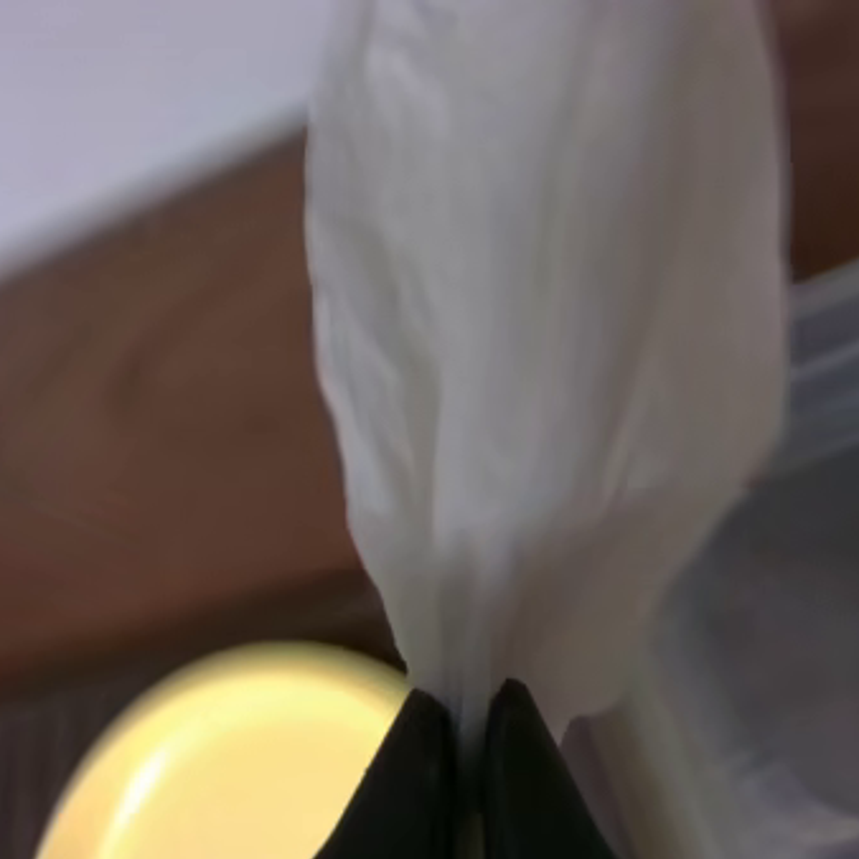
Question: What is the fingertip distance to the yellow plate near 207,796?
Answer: 0.236 meters

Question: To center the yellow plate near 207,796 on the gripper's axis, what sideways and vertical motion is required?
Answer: left: 0.091 meters and down: 0.163 meters

